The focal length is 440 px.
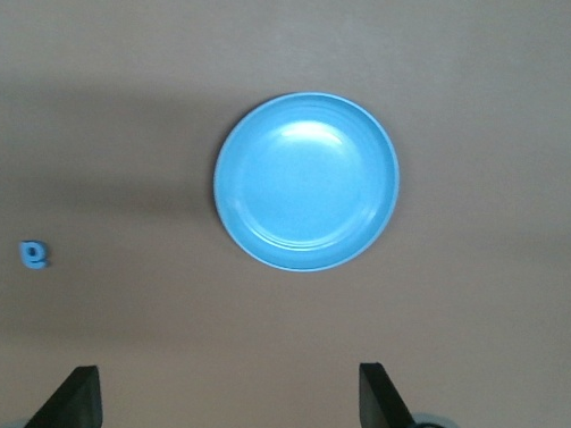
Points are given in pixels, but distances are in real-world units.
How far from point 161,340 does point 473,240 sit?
15.69 inches

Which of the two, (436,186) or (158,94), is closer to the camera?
(158,94)

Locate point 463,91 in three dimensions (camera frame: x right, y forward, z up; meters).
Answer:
(0.193, 0.485, 0.133)

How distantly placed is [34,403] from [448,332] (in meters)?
0.540

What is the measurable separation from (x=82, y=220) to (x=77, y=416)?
0.397 m

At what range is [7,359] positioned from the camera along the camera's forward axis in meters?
0.523

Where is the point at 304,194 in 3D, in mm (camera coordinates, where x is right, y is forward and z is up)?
(21, 495, 22)

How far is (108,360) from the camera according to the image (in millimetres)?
537

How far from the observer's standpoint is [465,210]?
525 mm

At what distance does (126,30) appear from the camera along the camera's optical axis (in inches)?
17.00

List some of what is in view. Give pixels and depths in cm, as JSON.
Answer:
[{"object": "letters", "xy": [34, 253], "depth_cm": 48.7}]

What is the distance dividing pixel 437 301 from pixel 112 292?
0.397 metres

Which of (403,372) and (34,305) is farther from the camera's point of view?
(403,372)

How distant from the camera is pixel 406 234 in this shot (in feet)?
1.729

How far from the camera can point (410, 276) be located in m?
0.544

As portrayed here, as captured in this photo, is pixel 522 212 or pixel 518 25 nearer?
pixel 518 25

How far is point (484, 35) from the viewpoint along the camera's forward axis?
0.470 m

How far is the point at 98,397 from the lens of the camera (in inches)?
5.69
